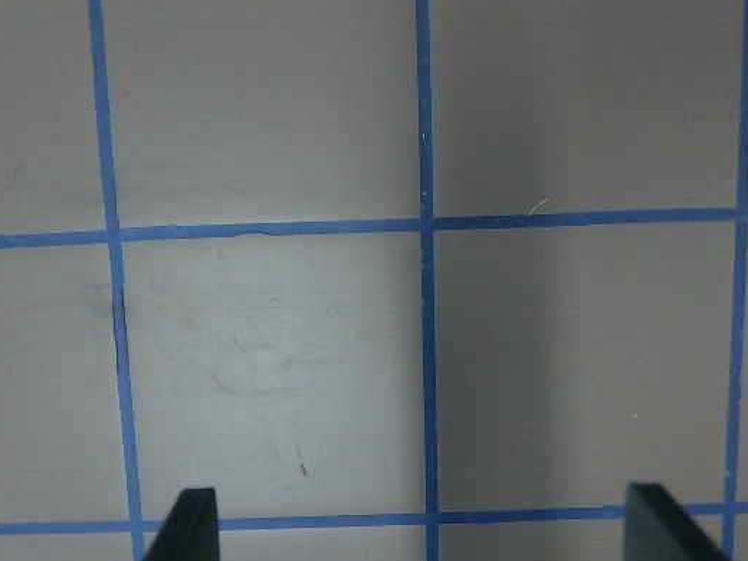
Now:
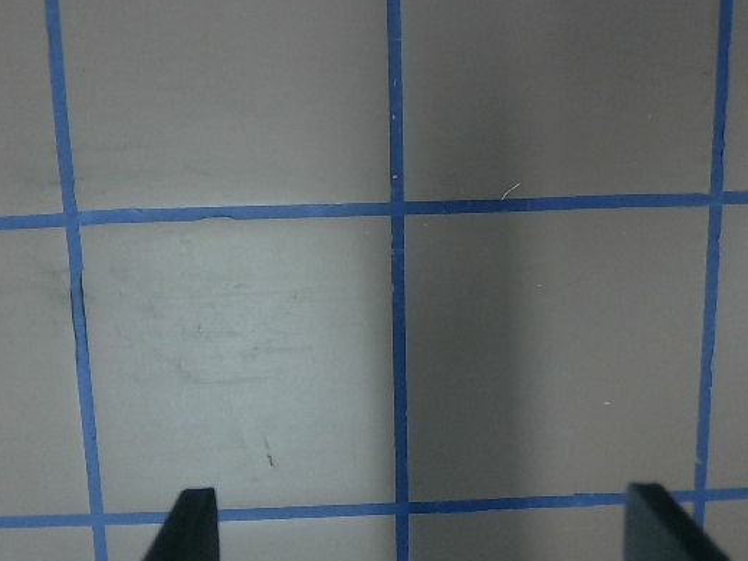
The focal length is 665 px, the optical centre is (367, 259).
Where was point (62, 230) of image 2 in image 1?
[105, 246]
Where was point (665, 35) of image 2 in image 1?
[689, 53]
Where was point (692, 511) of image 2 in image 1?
[721, 523]
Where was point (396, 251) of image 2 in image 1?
[425, 265]
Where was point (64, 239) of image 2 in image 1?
[106, 255]
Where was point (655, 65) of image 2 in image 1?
[679, 82]
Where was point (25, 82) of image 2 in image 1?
[71, 106]
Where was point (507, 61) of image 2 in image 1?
[533, 80]
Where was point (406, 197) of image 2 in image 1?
[435, 213]
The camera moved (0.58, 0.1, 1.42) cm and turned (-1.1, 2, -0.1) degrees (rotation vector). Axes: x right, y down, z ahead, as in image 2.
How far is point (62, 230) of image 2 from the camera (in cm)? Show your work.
In image 1: (105, 246)
Lens distortion: small
With the camera's turn undone = (105, 246) rotated by (1.1, -2, 0.1) degrees = (78, 232)
Shift in x = 78 - 62 = 16 px
Pixels from centre = 78 - 367 = -289 px
Depth = (focal length * move right - pixels from centre * move ahead) / shift = (665 * 0.58 - (-289) * 1.42) / 16 = (385.7 - (-410.38)) / 16 = 796.08 / 16 = 49.8 cm
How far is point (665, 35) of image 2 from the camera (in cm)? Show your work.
In image 1: (689, 53)
Lens distortion: small
With the camera's turn undone = (689, 53) rotated by (1.1, -2, 0.1) degrees = (663, 43)
Shift in y = 43 - 35 = 8 px, too small to triangulate
Depth by eye ~ 48.0 cm
